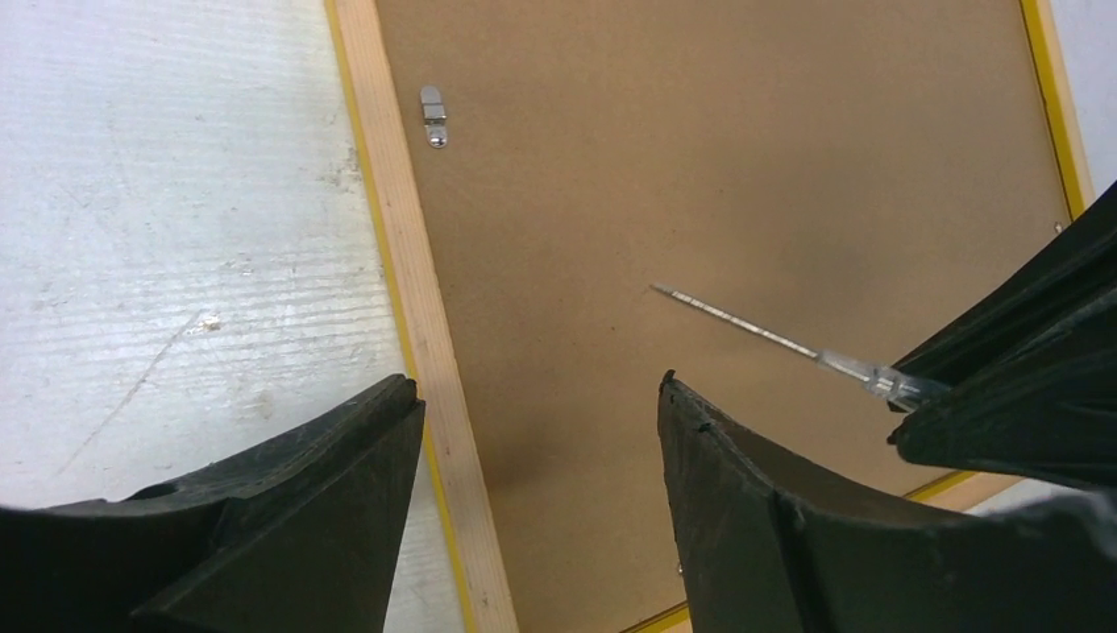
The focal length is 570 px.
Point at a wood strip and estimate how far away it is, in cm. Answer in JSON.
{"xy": [393, 214], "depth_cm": 20.2}
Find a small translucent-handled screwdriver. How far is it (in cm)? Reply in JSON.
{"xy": [905, 389], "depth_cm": 16.1}
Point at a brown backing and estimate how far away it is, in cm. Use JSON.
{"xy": [781, 157], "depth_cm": 28.1}
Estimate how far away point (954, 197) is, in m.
0.33
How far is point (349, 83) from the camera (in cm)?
20.6
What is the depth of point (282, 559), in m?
0.08
